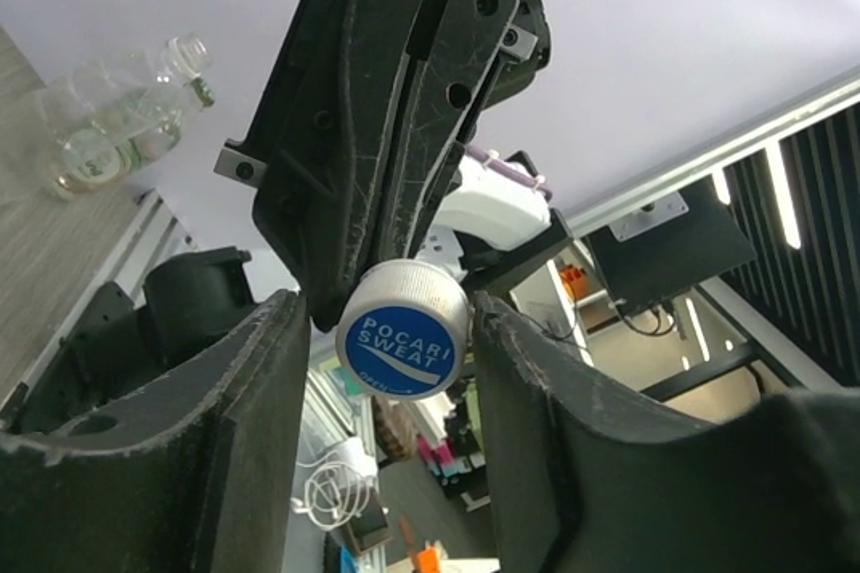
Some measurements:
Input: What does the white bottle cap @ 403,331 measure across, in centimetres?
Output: 2.7 centimetres.
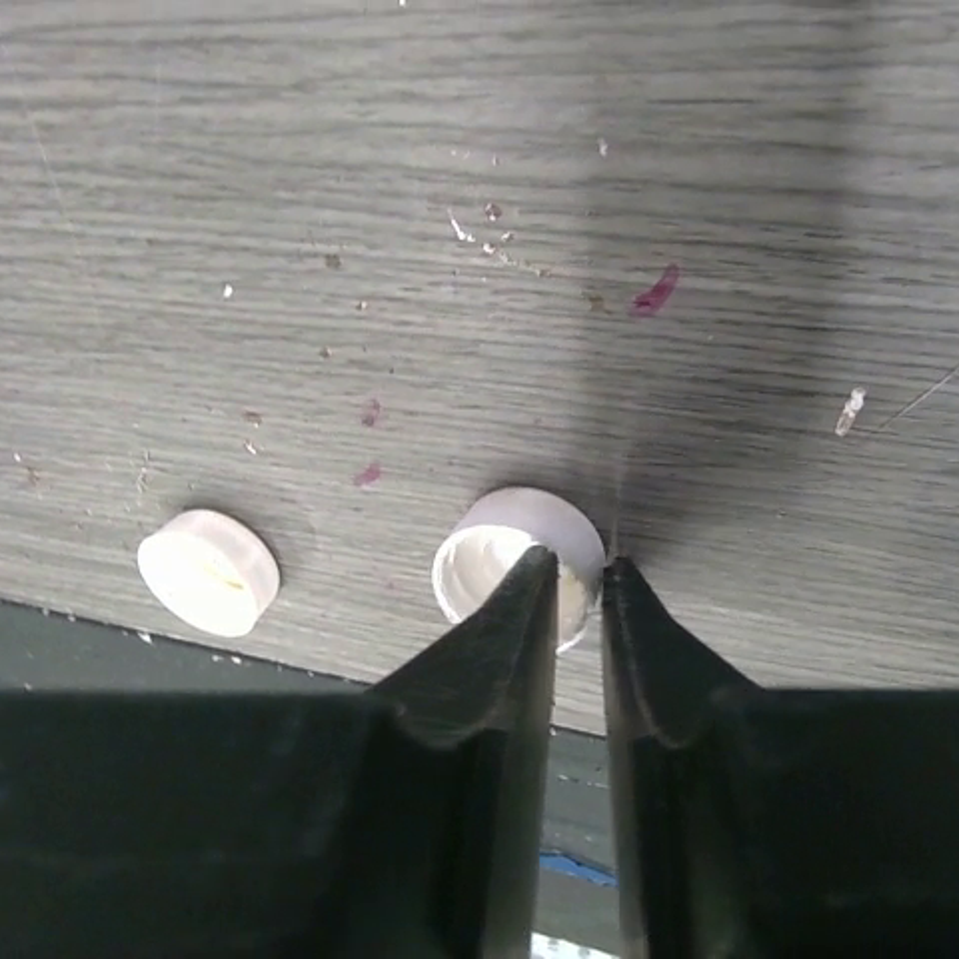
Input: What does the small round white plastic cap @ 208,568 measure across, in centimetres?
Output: 2.9 centimetres.
